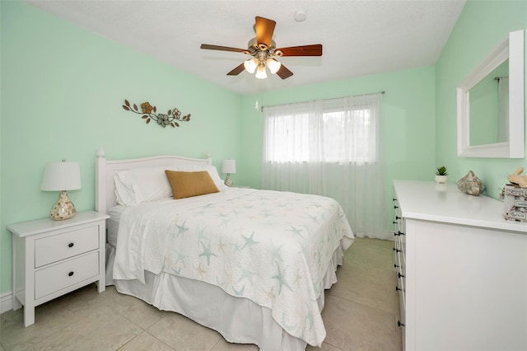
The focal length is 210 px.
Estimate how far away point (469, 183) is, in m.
1.481
